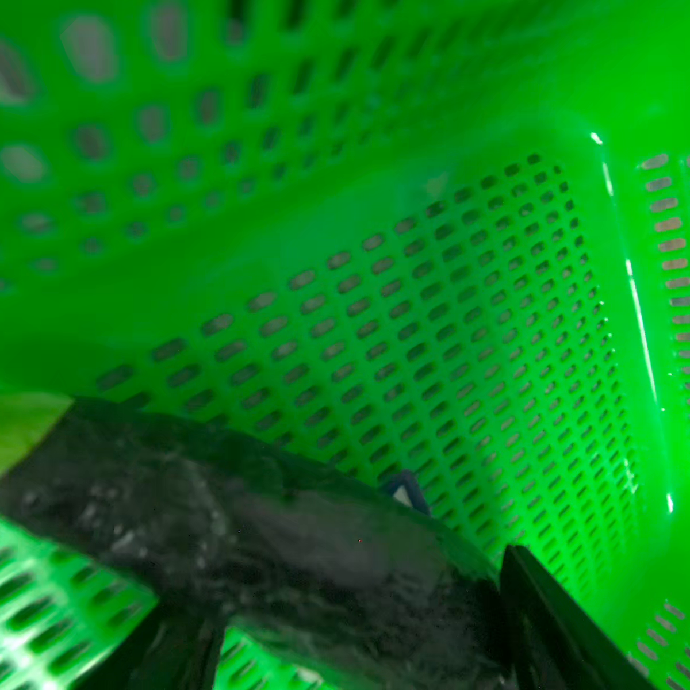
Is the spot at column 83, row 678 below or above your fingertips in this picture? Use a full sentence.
The spot at column 83, row 678 appears below the fingertips in the picture.

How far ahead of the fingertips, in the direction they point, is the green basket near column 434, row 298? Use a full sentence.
The gripper's remaining advance to be level with the green basket near column 434, row 298 is 0.052 m.

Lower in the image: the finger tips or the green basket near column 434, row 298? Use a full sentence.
In the image, the finger tips appear lower than the green basket near column 434, row 298.

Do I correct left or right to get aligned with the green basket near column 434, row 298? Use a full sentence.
The green basket near column 434, row 298 is positioned to the gripper's right.

